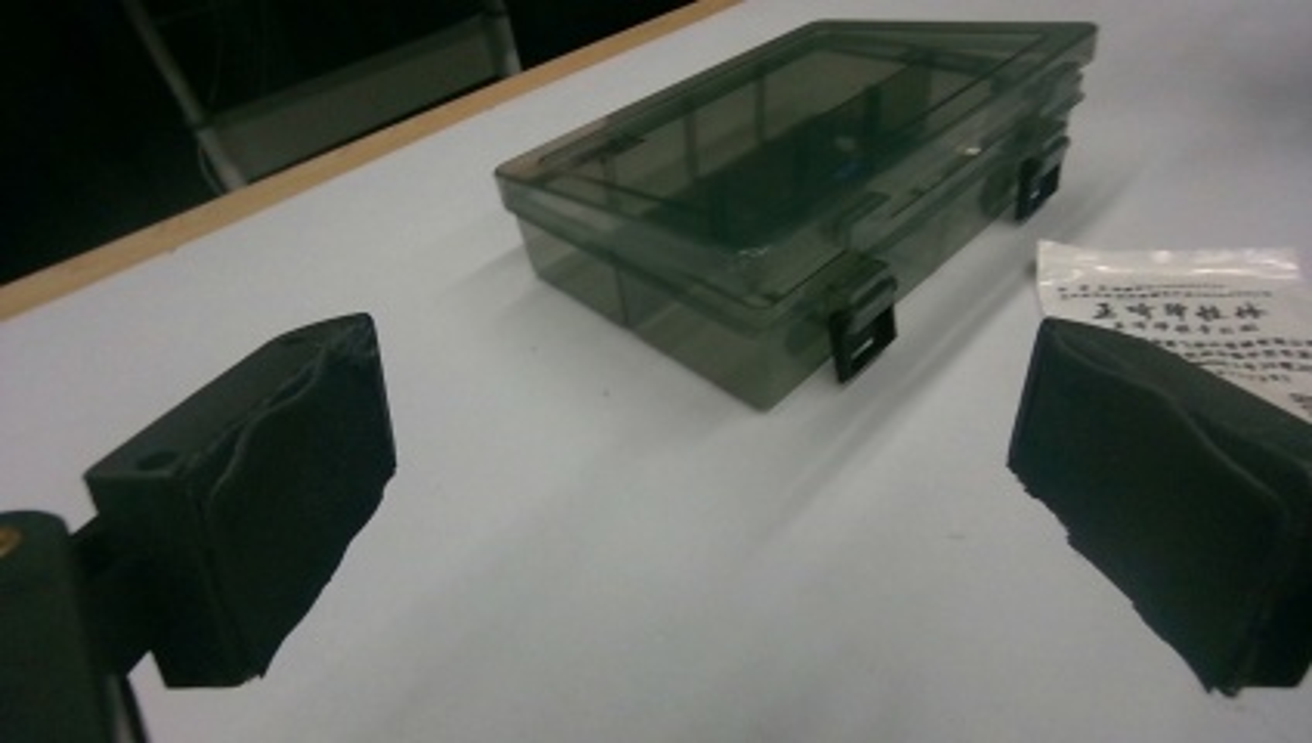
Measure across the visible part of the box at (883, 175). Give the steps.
True size ~ 20.5 cm
Edge pixels: (595, 307), (1077, 88)
Size in the image = sqrt((1077 - 595)**2 + (307 - 88)**2) = 529 px
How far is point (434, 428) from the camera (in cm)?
22.0
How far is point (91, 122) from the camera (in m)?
1.589
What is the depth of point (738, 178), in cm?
32.3
